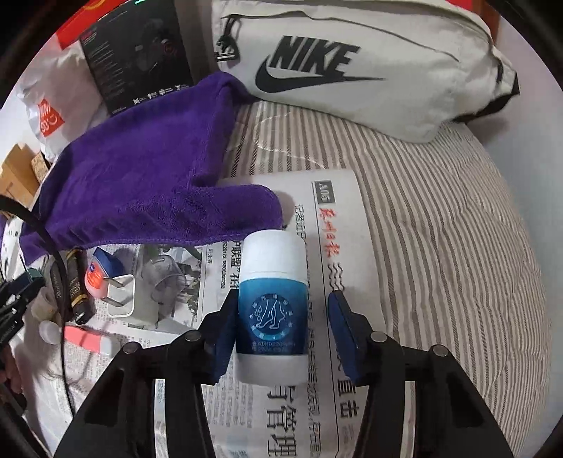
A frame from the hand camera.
How distant is the point at (194, 120) from the white plug located at (121, 296)? Give it in millimeters.
216 mm

How distant is the newspaper located at (351, 405) from the Nike bag located at (351, 70)? Give it in millimeters.
262 mm

How distant is the point at (426, 125) from the point at (272, 381)? Give it in millimeters.
259 mm

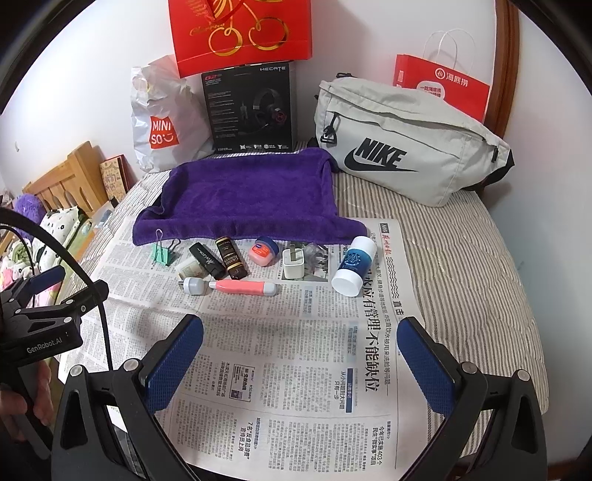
How distant is the white plug adapter located at (292, 263) from the blue label located at (353, 266)? Give it in millimeters.
73 mm

How distant is the blue lid located at (270, 243) from the point at (321, 439)? Give it in millimeters.
249 mm

How distant is the point at (448, 322) from the point at (436, 247)? Give it in millimeters.
133 mm

